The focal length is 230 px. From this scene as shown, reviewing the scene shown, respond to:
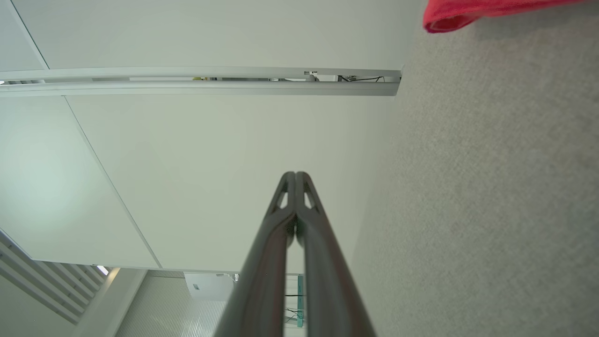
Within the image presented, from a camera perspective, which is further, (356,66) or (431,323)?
(356,66)

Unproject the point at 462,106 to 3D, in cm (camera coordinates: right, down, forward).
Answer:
(13.6, -4.9, 18.8)

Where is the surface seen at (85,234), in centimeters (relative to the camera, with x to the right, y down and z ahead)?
(-113.9, 37.2, 117.4)

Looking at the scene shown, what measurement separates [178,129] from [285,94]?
390mm

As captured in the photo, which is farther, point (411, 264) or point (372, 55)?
point (372, 55)

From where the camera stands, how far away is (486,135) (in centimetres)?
16.1

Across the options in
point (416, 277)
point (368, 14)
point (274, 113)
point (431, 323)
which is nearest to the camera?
point (431, 323)

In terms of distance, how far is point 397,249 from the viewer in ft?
1.009

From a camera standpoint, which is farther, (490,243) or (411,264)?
(411,264)

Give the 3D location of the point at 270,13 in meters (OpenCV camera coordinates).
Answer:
(-0.069, -0.372, 0.556)

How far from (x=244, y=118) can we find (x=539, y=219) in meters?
0.700

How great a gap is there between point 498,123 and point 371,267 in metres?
0.359

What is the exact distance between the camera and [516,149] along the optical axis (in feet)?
0.449

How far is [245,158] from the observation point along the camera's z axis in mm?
815

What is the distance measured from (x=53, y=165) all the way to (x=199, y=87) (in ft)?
2.600

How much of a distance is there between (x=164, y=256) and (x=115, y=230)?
27.9cm

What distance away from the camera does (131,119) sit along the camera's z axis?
756 millimetres

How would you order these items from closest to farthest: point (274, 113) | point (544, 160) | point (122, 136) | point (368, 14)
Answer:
point (544, 160)
point (368, 14)
point (274, 113)
point (122, 136)

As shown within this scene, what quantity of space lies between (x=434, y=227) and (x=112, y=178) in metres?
1.142

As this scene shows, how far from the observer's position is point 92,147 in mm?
838

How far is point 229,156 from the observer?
816mm

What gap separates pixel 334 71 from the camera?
62.6 cm

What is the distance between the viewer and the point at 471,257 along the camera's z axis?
173 mm
